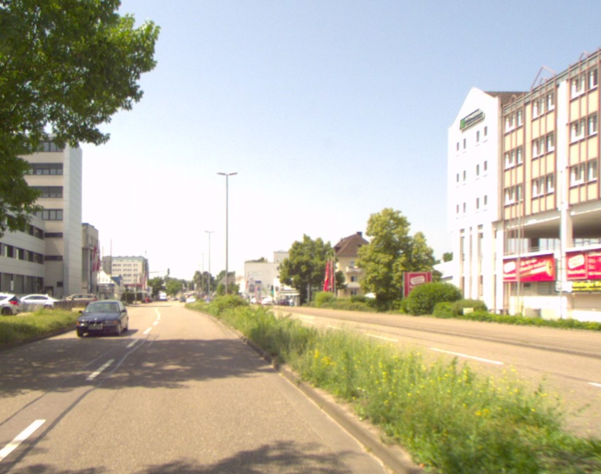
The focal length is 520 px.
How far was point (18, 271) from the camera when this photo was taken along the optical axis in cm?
5316

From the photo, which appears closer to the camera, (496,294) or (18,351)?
(18,351)

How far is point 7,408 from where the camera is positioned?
22.6 ft

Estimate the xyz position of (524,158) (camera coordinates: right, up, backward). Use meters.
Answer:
(15.94, 5.55, -44.61)

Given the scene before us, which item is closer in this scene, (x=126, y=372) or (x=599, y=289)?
(x=126, y=372)

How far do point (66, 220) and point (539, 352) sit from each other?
217ft

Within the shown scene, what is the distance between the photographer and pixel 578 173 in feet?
130

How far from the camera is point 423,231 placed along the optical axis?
48.7 m

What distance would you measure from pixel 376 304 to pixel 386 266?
565cm

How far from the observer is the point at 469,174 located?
5160 cm

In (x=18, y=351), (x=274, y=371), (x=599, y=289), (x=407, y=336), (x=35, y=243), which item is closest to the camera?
(x=274, y=371)

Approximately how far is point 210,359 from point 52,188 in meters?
66.9

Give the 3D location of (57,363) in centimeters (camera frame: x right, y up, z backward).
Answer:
(-600, -306, -1165)

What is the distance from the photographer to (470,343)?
19.9m

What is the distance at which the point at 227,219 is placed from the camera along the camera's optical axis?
124 feet

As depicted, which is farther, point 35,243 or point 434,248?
point 35,243

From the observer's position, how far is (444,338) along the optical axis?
22.1 m

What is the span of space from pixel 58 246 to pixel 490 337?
2475 inches

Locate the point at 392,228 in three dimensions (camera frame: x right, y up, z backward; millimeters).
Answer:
(7241, 534, -48179)

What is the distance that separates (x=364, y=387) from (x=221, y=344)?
975cm

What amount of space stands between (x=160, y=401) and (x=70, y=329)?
52.2 ft

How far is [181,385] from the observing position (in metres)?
8.95

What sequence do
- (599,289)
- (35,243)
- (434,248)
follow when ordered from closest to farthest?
(599,289), (434,248), (35,243)
